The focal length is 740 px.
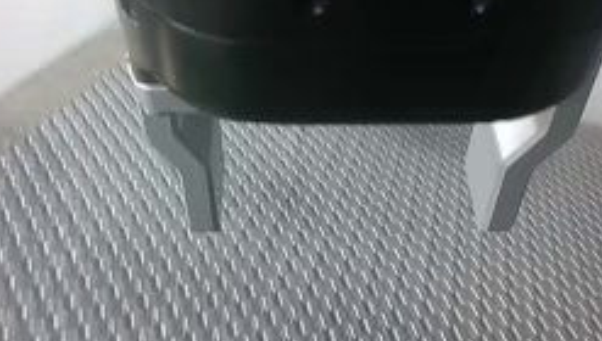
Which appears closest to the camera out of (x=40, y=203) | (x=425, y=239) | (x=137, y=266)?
(x=137, y=266)

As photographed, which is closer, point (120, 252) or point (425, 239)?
point (120, 252)

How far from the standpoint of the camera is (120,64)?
76.9 cm

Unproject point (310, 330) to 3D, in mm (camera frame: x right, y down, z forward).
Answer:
(6, 103, 475)

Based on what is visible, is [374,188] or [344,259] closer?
[344,259]

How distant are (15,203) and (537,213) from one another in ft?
1.431

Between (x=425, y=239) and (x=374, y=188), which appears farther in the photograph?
(x=374, y=188)

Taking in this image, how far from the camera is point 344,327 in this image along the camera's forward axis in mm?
483

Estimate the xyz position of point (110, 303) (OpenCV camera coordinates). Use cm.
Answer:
(-11.9, 8.3, 46.2)

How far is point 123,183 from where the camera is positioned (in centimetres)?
57.9

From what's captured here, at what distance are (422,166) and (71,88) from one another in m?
0.340

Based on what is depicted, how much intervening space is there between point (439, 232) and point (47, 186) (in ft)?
1.021

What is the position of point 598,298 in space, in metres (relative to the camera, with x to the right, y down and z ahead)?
(0.226, 0.098, 0.566)

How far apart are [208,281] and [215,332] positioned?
1.98 inches

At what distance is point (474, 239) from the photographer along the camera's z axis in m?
0.605

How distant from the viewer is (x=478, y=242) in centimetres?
60.4

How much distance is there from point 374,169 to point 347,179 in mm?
36

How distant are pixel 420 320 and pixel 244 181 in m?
0.194

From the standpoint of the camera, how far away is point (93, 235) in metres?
0.518

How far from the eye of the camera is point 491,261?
58.1 cm

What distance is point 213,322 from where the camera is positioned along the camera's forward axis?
46.4 cm

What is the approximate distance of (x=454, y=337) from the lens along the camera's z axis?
49.6cm

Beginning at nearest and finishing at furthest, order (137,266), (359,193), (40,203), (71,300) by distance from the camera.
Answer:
(71,300)
(137,266)
(40,203)
(359,193)
